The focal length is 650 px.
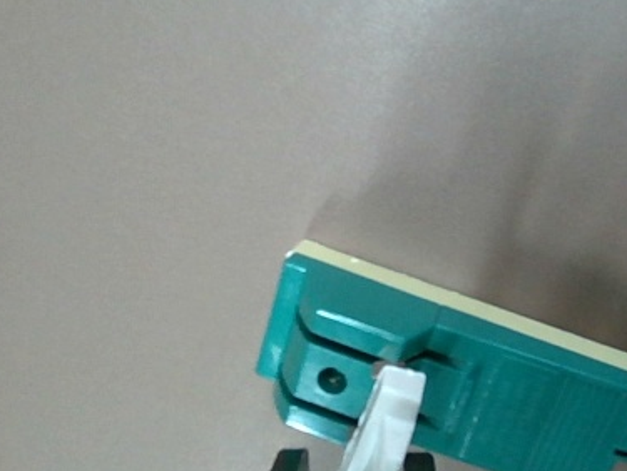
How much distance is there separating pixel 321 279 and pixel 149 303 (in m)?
0.082

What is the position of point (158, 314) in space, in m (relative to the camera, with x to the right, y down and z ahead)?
(-0.058, 0.030, 0.249)

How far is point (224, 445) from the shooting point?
255 mm

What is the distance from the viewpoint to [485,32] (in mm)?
194

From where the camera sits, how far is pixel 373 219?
21.7 cm

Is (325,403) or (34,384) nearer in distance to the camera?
(325,403)

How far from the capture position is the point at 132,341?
0.255 m

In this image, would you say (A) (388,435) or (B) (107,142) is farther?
(B) (107,142)

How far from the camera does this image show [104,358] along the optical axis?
261mm

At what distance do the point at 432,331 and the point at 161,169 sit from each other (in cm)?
11.2

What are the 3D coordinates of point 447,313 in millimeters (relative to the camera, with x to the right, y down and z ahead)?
(41, 24, 196)

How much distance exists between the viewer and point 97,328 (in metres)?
0.258

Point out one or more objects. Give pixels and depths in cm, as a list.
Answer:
- dark-green load switch [514,391]: 18.5 cm

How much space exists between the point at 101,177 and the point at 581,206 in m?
0.166

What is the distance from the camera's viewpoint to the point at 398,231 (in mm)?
216

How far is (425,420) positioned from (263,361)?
56 mm

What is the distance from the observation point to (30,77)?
240mm

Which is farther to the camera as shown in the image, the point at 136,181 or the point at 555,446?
the point at 136,181
